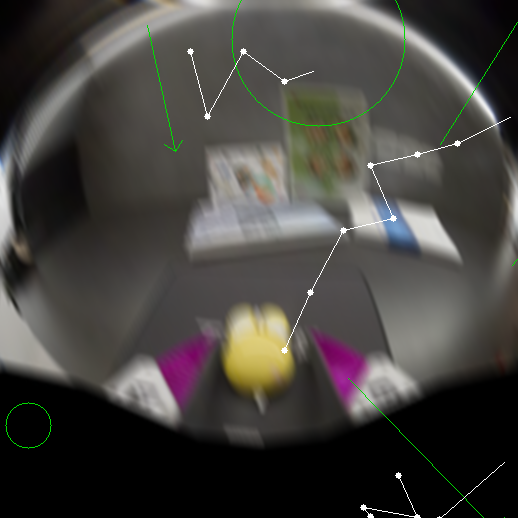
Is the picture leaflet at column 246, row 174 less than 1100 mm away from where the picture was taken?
Yes
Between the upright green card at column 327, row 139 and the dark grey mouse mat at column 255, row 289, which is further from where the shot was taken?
The upright green card
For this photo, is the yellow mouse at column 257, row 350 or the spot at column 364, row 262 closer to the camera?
The yellow mouse at column 257, row 350
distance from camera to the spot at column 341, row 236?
378 mm
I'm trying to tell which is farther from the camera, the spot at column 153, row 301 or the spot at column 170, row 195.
The spot at column 170, row 195
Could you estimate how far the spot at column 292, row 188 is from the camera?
499 mm
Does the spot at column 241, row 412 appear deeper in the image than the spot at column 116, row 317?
No
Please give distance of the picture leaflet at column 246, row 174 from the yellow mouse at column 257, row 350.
485 mm
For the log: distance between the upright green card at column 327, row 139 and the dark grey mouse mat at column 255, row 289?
401 mm
